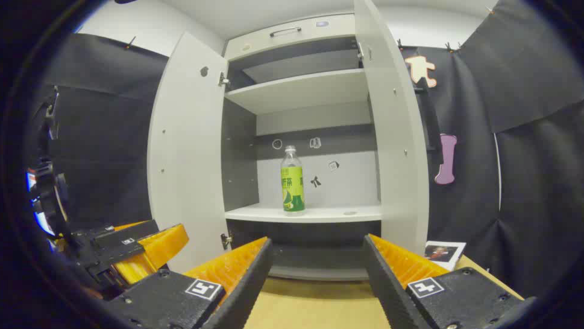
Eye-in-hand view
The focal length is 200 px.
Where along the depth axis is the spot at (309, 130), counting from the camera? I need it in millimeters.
Its depth is about 783 millimeters.
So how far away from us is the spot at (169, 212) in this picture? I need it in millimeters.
The depth is 373 millimeters.
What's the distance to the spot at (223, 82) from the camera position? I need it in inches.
It's about 22.5 inches away.
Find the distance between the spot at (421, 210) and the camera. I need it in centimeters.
Somewhere near 17.3 centimeters.
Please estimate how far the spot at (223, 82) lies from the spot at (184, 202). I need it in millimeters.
445 millimeters
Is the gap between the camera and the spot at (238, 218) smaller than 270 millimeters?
no
